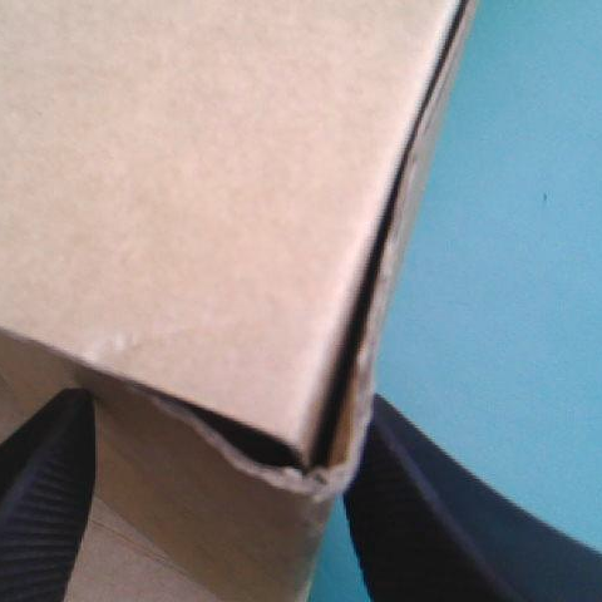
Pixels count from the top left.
How far the fingers are from the box at (154, 200), in centimetres?
5.1 cm
